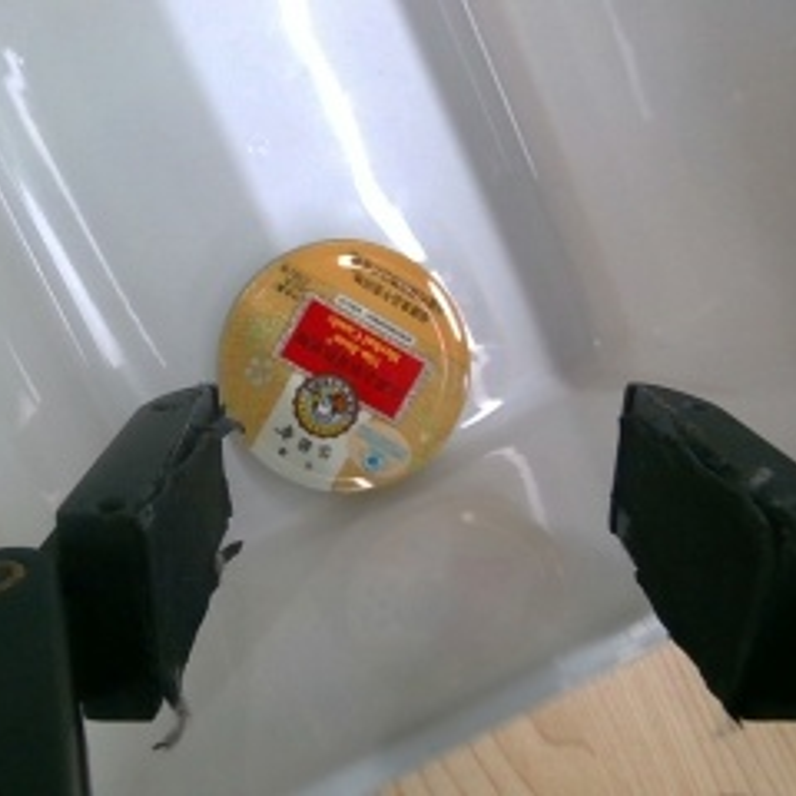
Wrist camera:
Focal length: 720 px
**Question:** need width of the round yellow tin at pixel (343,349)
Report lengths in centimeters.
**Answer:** roughly 7cm

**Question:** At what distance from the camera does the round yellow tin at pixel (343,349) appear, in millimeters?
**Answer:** roughly 207mm

